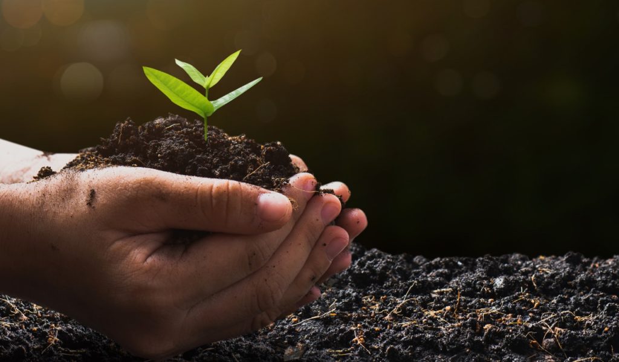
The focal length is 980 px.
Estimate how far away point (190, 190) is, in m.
0.48
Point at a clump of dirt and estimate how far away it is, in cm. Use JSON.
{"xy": [191, 151], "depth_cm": 53.9}
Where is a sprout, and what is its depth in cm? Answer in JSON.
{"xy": [190, 93], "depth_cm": 53.1}
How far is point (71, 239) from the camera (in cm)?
48.9
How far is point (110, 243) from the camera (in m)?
0.49
